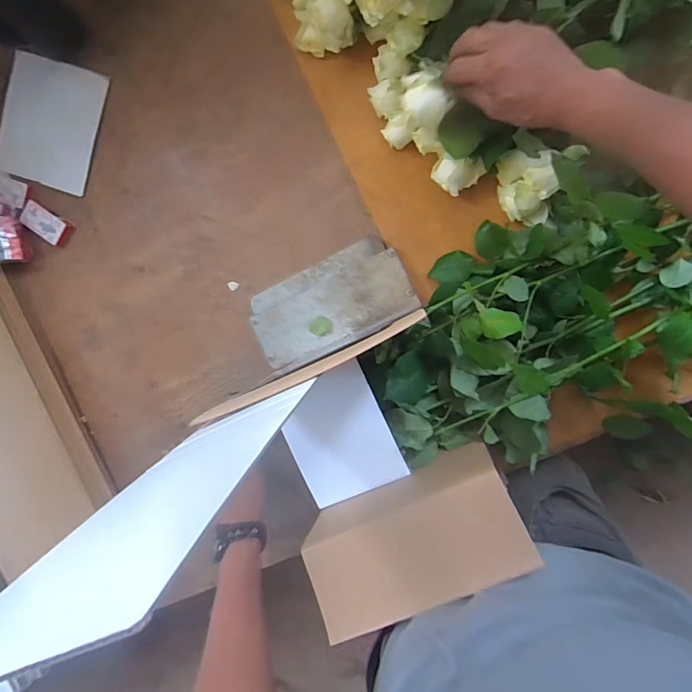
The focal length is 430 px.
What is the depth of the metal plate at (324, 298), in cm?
58.2
